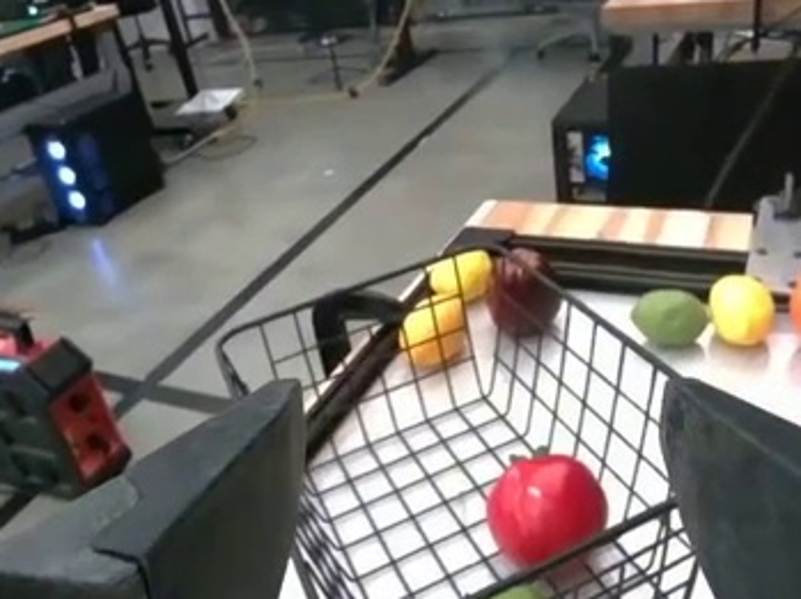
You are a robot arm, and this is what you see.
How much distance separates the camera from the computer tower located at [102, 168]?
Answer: 3.41 m
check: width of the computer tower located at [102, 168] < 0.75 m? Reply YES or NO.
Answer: YES
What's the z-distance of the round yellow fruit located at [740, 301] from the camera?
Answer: 0.59 m
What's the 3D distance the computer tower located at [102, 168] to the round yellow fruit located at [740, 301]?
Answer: 3.33 m
